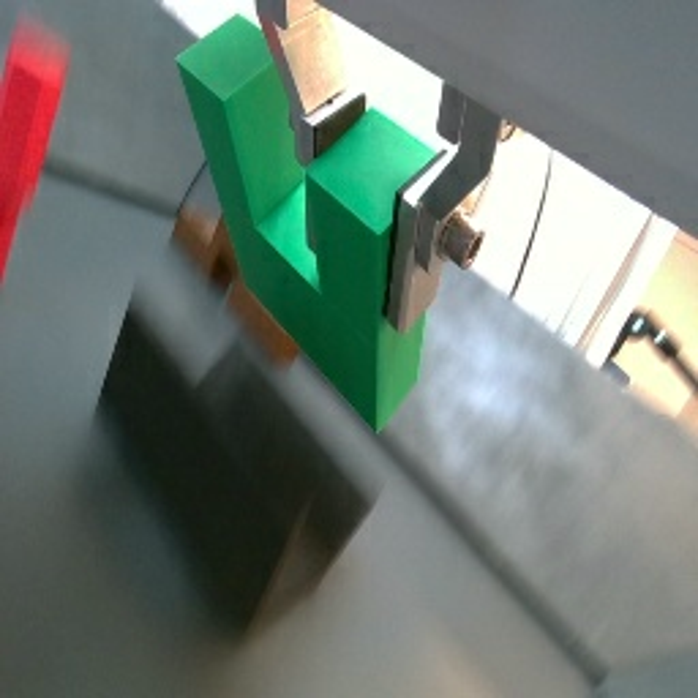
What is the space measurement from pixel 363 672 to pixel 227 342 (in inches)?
9.00

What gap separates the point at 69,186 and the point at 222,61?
1.099ft

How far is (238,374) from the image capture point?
0.266m

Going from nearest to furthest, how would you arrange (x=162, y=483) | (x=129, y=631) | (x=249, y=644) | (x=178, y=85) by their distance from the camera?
(x=129, y=631) < (x=249, y=644) < (x=162, y=483) < (x=178, y=85)

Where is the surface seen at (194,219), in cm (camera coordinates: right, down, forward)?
(-15.3, -10.4, 44.5)

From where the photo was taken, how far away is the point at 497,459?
1.240ft

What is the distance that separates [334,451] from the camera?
0.240 meters

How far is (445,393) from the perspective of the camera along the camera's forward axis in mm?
409

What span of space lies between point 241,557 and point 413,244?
11.4 centimetres

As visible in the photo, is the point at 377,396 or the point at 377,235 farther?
the point at 377,396

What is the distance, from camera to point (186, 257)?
445 mm

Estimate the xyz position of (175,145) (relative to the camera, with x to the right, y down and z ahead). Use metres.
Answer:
(-0.206, -0.193, 0.530)

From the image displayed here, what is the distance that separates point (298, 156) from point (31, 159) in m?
0.159

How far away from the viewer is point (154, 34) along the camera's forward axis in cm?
51.0

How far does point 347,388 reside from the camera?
7.27 inches

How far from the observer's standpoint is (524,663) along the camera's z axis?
0.267 metres

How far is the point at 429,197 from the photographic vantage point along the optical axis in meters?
0.107

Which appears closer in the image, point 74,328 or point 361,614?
point 361,614

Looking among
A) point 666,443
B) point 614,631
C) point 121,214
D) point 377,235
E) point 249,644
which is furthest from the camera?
point 121,214

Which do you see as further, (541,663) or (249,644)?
(541,663)

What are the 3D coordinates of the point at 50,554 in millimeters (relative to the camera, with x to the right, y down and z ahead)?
(-102, 54, 149)

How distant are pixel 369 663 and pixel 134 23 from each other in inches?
21.65

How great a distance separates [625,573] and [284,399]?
29.0 centimetres
